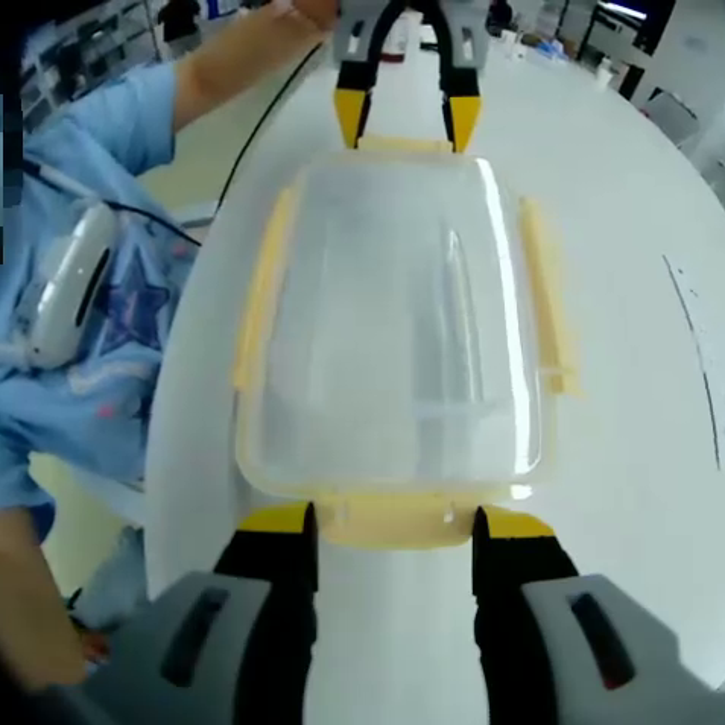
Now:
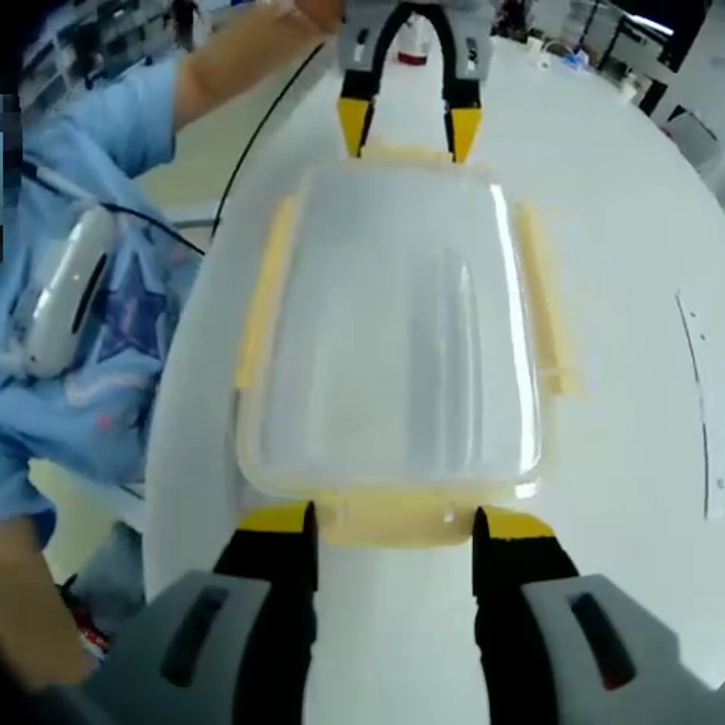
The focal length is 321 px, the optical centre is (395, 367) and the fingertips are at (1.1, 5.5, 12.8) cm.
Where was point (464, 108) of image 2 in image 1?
[463, 97]
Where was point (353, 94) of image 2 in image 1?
[349, 86]
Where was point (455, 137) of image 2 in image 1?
[454, 126]
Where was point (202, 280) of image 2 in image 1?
[197, 276]
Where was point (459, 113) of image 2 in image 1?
[458, 101]
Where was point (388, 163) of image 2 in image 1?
[385, 154]
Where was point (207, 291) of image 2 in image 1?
[203, 287]
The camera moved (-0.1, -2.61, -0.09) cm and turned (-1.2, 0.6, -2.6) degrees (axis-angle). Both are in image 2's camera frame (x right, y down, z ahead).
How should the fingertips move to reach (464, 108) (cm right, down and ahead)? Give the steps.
Match in image 1: (463, 97)
Lens distortion: too large to triangulate
Estimated depth ≈ 14.5 cm
Right of the camera ≈ 4.2 cm
Down from the camera ≈ -15.8 cm
From the fingertips = (right, down, depth) - fingertips = (4.2, -15.8, 14.5) - (1.1, 5.5, 12.8) = (3.1, -21.3, 1.7) cm
Between the fingers? no
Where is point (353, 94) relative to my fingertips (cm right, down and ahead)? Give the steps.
Match in image 1: (349, 86)
Lens distortion: too large to triangulate
Estimated depth ≈ 14.4 cm
Right of the camera ≈ -2.6 cm
Down from the camera ≈ -17.0 cm
From the fingertips = (right, down, depth) - fingertips = (-2.6, -17.0, 14.4) - (1.1, 5.5, 12.8) = (-3.7, -22.5, 1.6) cm
Between the fingers? no
